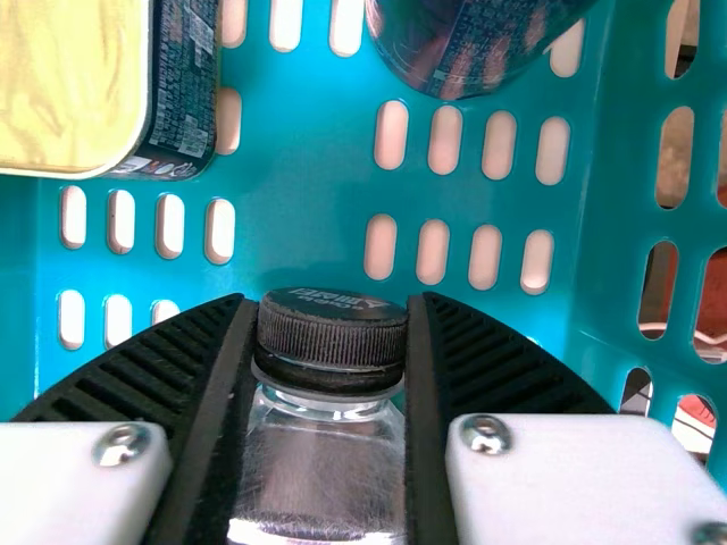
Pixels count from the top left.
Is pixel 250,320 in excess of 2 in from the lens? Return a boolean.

True

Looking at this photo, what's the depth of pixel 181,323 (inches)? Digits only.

4.2

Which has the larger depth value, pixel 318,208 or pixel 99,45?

pixel 318,208

